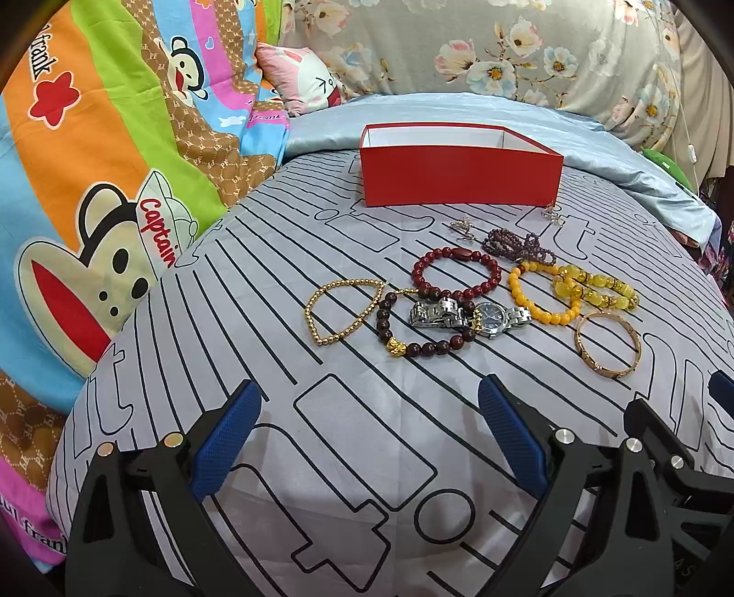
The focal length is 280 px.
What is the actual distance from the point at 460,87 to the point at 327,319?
1.264 m

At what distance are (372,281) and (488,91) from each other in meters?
1.252

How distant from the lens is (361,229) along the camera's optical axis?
25.4 centimetres

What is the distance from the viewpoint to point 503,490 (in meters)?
0.091

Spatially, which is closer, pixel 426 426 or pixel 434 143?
pixel 426 426

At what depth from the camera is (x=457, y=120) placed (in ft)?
1.811

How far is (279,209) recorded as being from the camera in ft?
1.010

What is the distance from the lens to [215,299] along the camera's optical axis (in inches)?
7.98

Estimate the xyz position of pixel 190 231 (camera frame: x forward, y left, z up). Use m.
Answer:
(0.289, 0.215, 0.081)

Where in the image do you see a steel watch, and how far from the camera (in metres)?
(493, 318), 0.159 metres

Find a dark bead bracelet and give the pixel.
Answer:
[427, 329]

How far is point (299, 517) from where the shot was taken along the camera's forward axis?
9.2 cm

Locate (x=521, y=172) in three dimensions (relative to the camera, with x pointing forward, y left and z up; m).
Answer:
(0.248, -0.165, 0.134)

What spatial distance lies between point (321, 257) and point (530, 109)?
3.736ft

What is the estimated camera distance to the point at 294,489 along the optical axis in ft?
0.336

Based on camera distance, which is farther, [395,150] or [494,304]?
[395,150]

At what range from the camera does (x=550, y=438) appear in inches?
2.50

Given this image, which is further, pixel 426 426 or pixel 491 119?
pixel 491 119

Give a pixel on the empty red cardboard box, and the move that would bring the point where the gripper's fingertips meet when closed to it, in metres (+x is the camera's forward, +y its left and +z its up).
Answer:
[459, 177], offset (0.132, -0.096, 0.160)

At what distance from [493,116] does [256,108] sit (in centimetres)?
68.9
